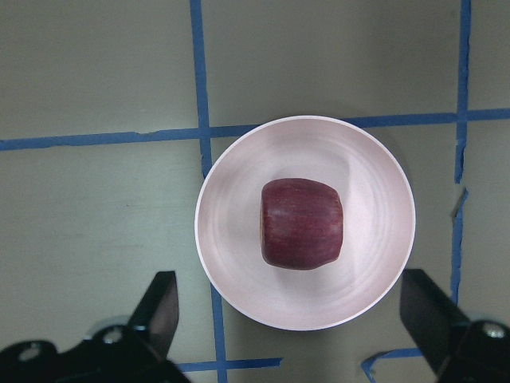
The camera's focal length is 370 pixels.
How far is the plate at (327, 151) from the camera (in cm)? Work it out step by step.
Actual size ~ 19.7 cm
Opposite edges: (194, 223), (414, 223)
Size in pixels = 414 - 194 = 220 px
Depth = focal length * actual size / size in pixels = 370 * 19.7 / 220 = 33.1 cm
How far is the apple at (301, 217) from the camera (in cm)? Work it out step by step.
Actual size ~ 7.3 cm
Opposite edges: (301, 178), (301, 269)
Size in pixels = 269 - 178 = 91 px
Depth = focal length * actual size / size in pixels = 370 * 7.3 / 91 = 29.7 cm
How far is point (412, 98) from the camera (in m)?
0.343
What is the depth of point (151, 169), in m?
0.352
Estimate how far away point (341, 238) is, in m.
0.289
